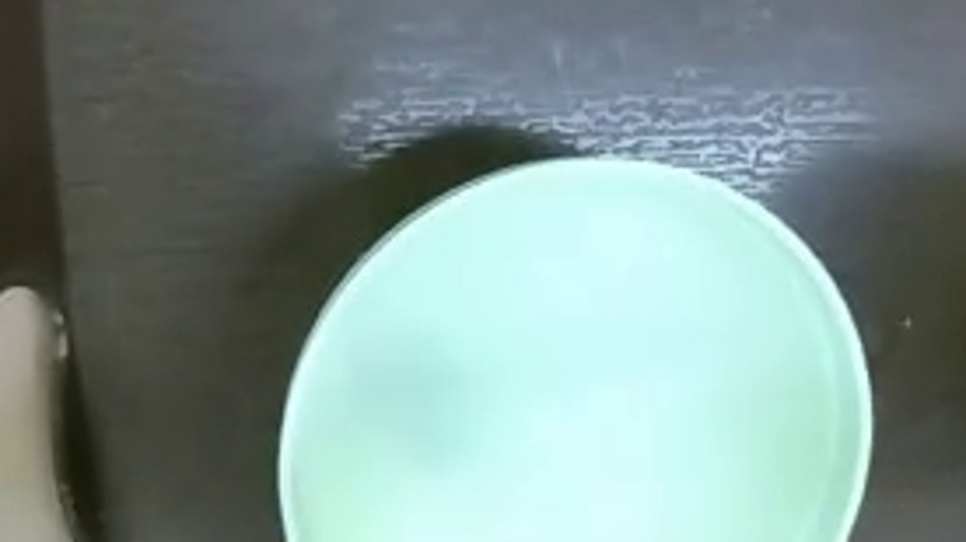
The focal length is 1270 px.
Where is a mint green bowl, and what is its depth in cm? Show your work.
Position in the image: (575, 438)
Opposite edges: (281, 449), (869, 449)
Size in pixels = 869 - 281 = 588 px
Physical size ~ 11.3 cm
Distance from the camera = focal length * physical size / size in pixels = 1270 * 11.3 / 588 = 24.4 cm
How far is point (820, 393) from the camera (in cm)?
24.9
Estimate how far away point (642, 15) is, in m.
0.271
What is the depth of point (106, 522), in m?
0.267
